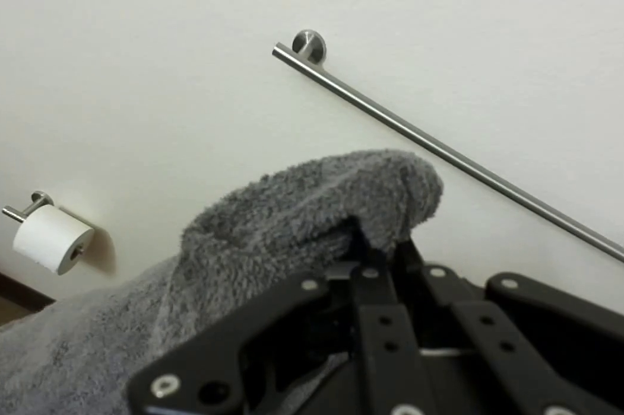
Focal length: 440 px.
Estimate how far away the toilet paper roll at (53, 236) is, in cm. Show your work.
Real size ≈ 11.5 cm
Edges: (38, 263), (66, 214)
Size in pixels = √((66 - 38)² + (263 - 214)²) = 56 px
Depth = focal length · real size / size in pixels = 440 · 11.5 / 56 = 90.4 cm
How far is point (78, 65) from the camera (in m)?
0.746
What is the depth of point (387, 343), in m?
0.091
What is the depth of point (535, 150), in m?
0.624
